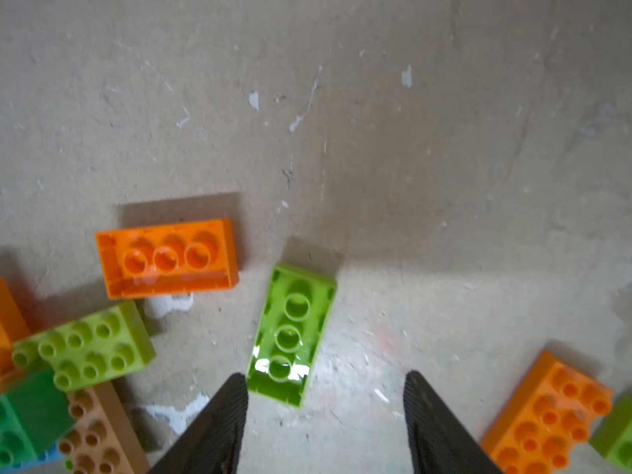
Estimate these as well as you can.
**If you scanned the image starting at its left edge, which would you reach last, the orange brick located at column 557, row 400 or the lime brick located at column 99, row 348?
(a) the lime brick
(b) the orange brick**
b

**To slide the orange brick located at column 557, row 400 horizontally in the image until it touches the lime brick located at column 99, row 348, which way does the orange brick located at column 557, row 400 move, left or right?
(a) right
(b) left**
b

